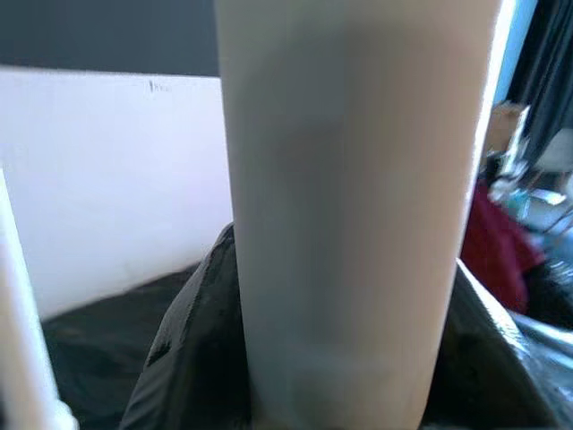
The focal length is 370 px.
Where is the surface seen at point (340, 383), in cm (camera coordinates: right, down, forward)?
(0.7, 2.6, 5.7)

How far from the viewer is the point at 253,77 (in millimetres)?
61

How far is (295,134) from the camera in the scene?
61 mm

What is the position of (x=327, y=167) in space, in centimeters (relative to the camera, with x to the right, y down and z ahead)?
(0.6, -0.8, 6.1)

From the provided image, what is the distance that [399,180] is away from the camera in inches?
2.44

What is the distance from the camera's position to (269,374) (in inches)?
2.40

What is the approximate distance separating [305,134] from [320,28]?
0.016m

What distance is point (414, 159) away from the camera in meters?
0.061

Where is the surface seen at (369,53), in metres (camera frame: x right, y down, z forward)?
(0.012, -0.024, 0.055)

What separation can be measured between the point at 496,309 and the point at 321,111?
45mm

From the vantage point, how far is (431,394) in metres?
0.062

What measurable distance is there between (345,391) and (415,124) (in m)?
0.044

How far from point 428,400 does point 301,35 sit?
64 mm

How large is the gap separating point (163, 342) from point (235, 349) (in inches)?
0.46

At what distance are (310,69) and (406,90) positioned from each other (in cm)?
1.5

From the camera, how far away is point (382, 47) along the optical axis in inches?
2.15

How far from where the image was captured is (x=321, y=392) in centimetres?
5.8

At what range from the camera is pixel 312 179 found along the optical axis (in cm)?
6.2
